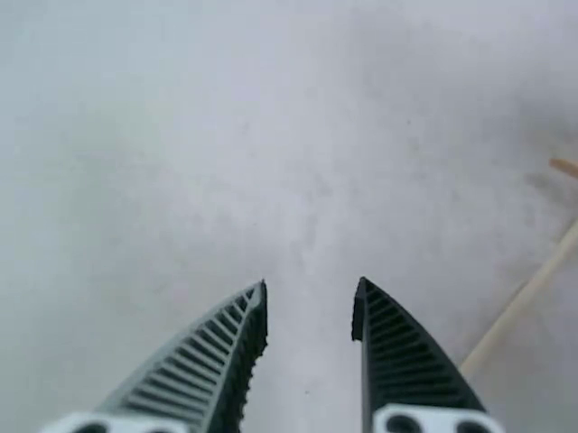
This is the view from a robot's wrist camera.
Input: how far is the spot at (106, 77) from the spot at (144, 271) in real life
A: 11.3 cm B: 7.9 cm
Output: A
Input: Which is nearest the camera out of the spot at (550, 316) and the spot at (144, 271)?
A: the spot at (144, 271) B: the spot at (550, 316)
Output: B
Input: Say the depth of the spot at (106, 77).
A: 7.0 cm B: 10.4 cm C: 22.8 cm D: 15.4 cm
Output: C
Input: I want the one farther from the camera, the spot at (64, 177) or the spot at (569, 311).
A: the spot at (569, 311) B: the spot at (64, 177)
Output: B
